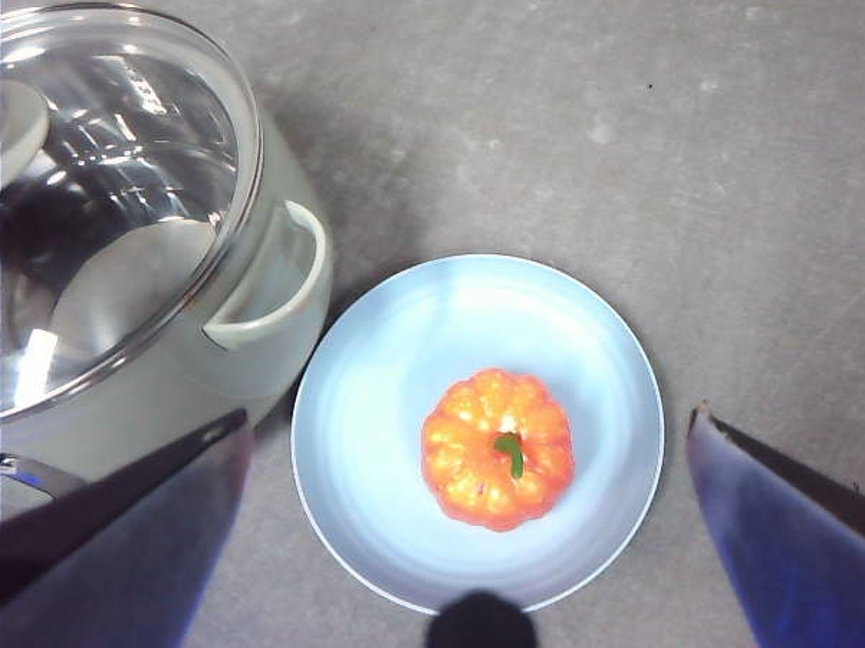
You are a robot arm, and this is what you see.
Distance from the jaw tips to the blue plate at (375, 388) along the approach axis? Answer: 22.6 cm
In which direction and by how much should the end effector translate sideways to align with the blue plate? Answer: Left: 5.7 cm
